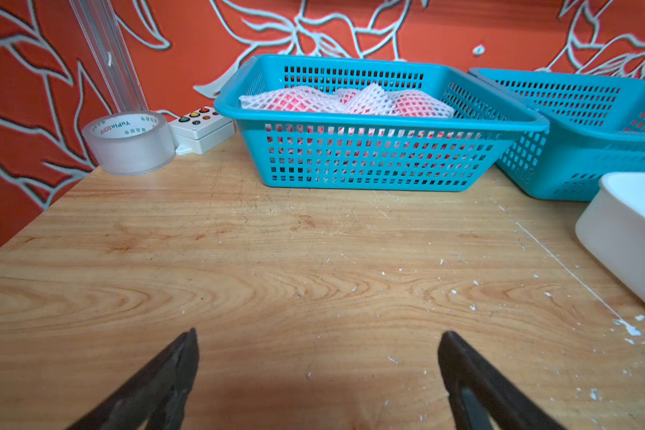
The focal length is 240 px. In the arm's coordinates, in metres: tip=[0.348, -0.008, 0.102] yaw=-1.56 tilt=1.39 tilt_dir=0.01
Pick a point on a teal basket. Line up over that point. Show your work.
Teal basket: pixel (307, 148)
Spot straight below the gripper: (314, 417)
Offset right in the image ≈ -0.013 m
Offset up in the image ≈ 0.204 m
Image right, in the arm's axes = (cos(yaw), sin(yaw)) = (cos(-1.56), sin(-1.56)) = (0.011, -1.000)
Image up, in the arm's axes = (-sin(yaw), cos(yaw)) = (1.000, 0.011)
Move = offset right × image right + offset up × image up = -0.013 × (0.011, -1.000) + 0.204 × (1.000, 0.011) = (0.204, 0.015) m
Goal = tip + move = (0.348, -0.008) + (0.204, 0.015) = (0.552, 0.007) m
Distance to move = √(0.204² + 0.015²) = 0.205 m
Lined up before moving (within 0.02 m)? 0.205 ≥ 0.02, so no
